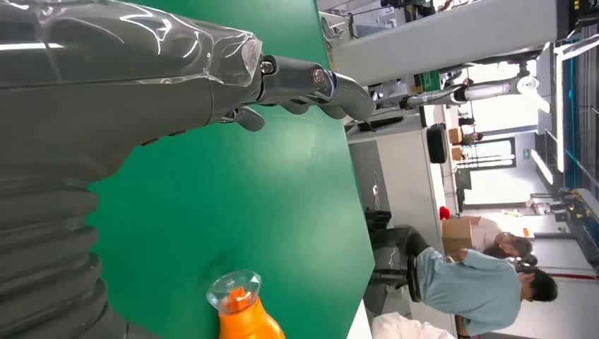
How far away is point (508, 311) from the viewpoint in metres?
1.511
